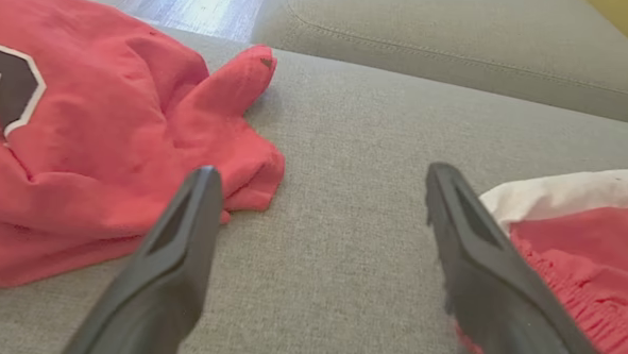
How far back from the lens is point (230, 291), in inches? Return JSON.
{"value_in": 9}
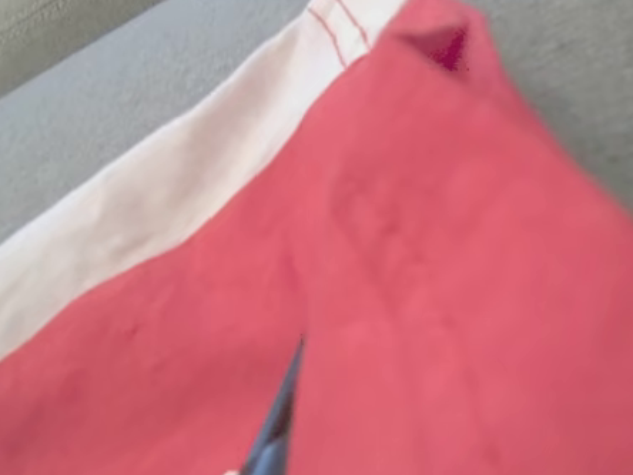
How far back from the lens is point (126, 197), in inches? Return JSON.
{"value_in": 5}
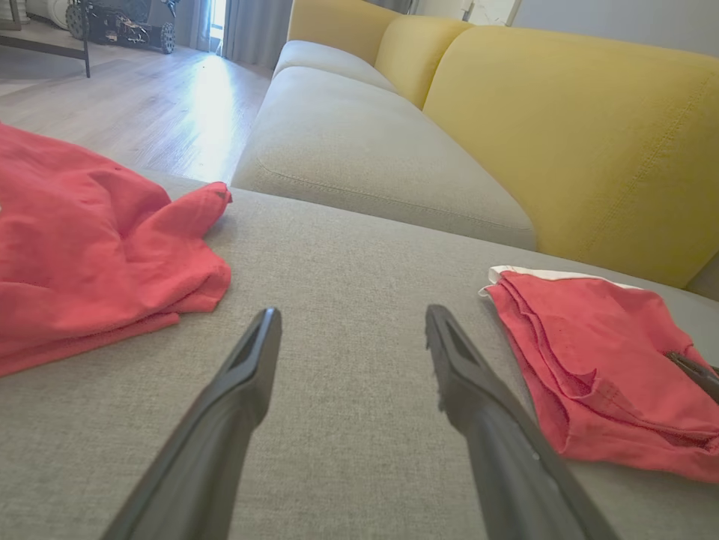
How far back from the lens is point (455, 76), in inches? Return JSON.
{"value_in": 51}
